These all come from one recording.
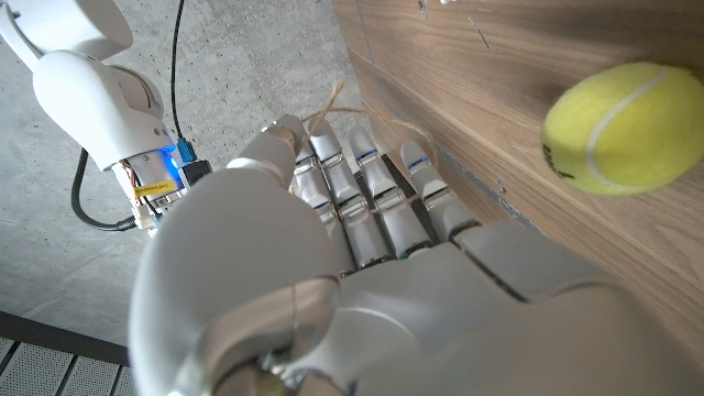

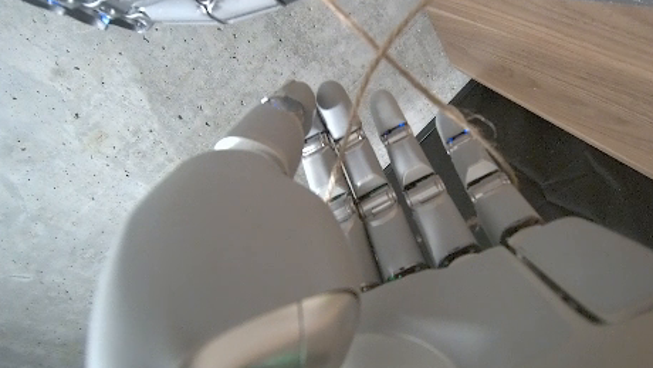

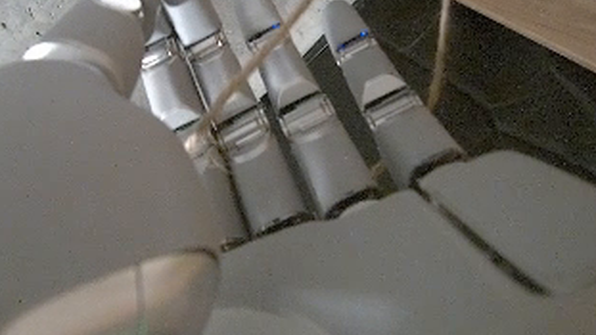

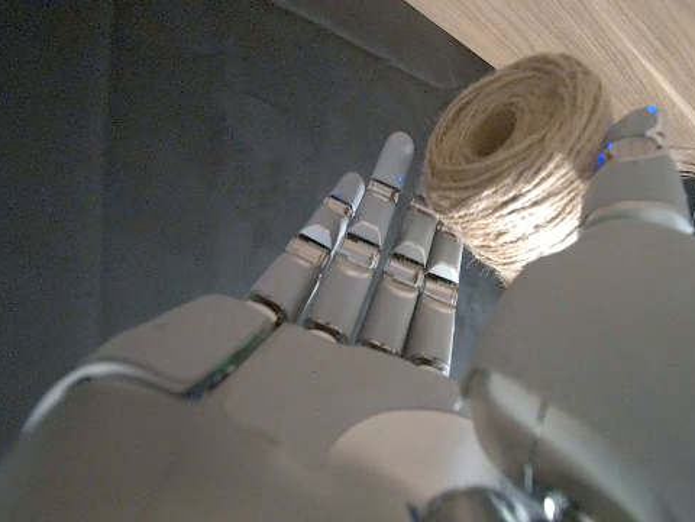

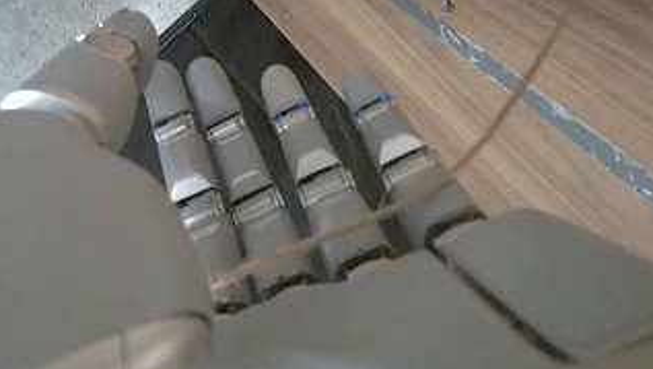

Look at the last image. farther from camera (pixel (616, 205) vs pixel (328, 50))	pixel (328, 50)
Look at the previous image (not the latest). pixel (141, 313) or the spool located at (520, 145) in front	the spool located at (520, 145)
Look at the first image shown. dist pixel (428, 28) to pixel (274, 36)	52.8 centimetres
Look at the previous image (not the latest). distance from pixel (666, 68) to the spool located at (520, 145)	49.3 centimetres
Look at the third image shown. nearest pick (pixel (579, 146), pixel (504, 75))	pixel (579, 146)
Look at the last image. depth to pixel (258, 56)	72.9 centimetres
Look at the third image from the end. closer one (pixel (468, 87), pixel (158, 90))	pixel (158, 90)
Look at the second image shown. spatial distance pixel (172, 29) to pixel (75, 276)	66.6 centimetres
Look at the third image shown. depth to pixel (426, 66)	67.6 centimetres
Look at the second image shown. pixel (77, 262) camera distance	91.4 centimetres
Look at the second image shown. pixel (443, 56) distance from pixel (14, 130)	95.7 centimetres
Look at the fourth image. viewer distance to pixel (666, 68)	36.8 centimetres
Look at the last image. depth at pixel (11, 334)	4.2 centimetres
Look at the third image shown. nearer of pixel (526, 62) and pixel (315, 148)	pixel (315, 148)
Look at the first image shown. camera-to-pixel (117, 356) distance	119.3 centimetres
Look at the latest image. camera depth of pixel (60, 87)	7.6 centimetres
